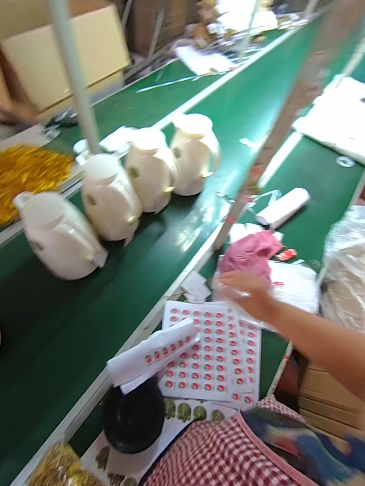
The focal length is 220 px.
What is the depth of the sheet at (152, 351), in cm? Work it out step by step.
Edge pixels: (111, 381), (195, 325)
Actual size ≈ 25.1 cm
Apparent size = √((195 - 111)² + (381 - 325)²) = 101 px
Depth = focal length × actual size / apparent size = 220 × 25.1 / 101 = 54.7 cm
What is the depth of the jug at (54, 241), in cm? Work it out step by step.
Edge pixels: (25, 191), (81, 279)
Actual size ≈ 27.1 cm
Apparent size = √((81 - 25)² + (279 - 191)²) = 104 px
Depth = focal length × actual size / apparent size = 220 × 27.1 / 104 = 57.3 cm
